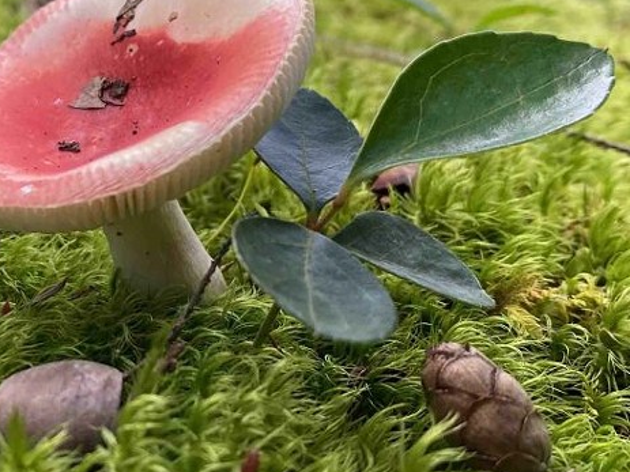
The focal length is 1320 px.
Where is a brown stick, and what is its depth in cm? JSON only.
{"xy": [188, 312], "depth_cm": 16.2}
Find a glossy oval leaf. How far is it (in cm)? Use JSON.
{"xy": [483, 97], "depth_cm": 16.1}
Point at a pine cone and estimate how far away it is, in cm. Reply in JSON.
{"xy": [487, 412], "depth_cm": 15.0}
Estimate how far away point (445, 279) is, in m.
0.155
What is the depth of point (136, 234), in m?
0.172
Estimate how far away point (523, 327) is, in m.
0.176
